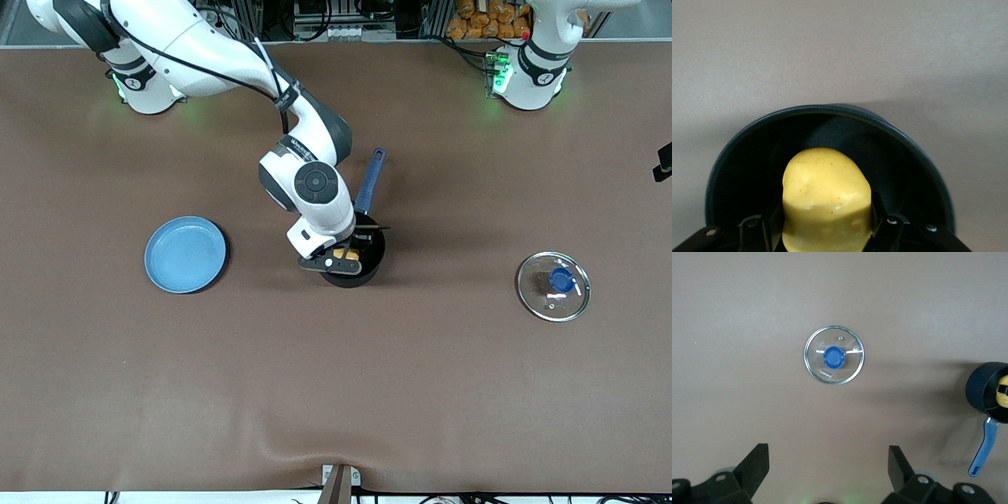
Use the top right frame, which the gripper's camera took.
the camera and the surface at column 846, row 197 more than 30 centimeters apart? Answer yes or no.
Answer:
no
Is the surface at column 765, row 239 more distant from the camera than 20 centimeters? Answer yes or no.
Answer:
no
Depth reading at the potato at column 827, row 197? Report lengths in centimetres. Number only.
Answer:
13.8
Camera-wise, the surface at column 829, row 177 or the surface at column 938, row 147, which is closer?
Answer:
surface at column 829, row 177
